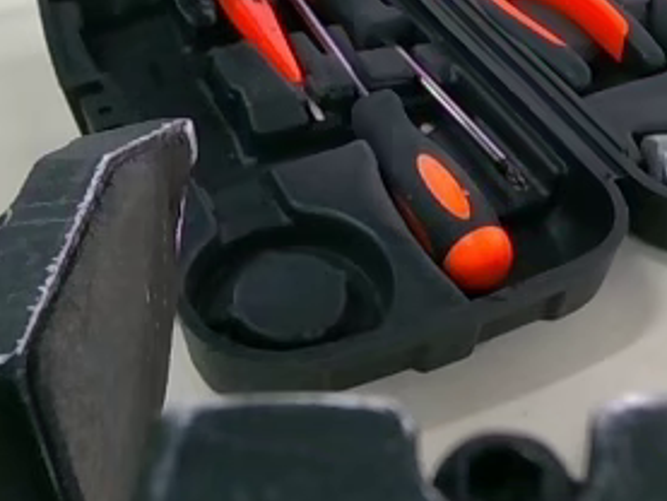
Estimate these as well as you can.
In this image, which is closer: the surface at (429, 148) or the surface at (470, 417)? The surface at (470, 417)
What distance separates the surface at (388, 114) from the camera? 320 mm
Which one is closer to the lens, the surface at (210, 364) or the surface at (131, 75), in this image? The surface at (210, 364)
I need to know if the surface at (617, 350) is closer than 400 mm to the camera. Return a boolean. True
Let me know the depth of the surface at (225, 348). 251 mm
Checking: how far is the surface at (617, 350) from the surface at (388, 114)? 107 mm
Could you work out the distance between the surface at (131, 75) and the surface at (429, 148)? 116 mm
